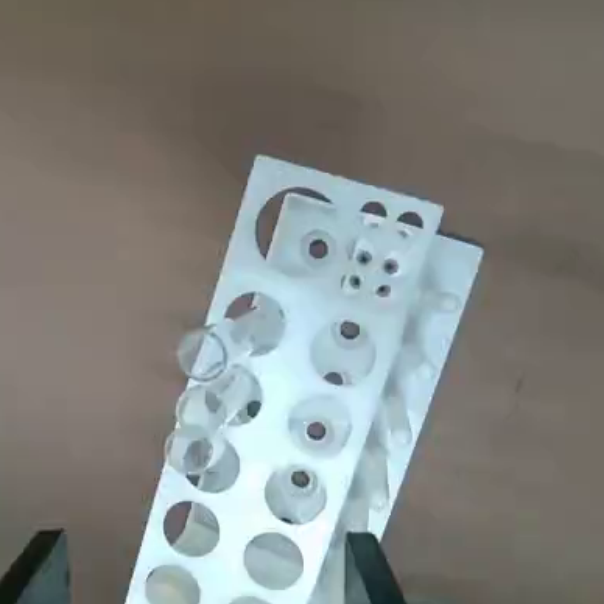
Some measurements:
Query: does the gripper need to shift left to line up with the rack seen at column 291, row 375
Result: no
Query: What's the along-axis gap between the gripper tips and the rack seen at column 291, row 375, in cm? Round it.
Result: 7 centimetres
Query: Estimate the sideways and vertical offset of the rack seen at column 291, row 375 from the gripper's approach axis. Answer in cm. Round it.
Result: right 3 centimetres, then up 3 centimetres
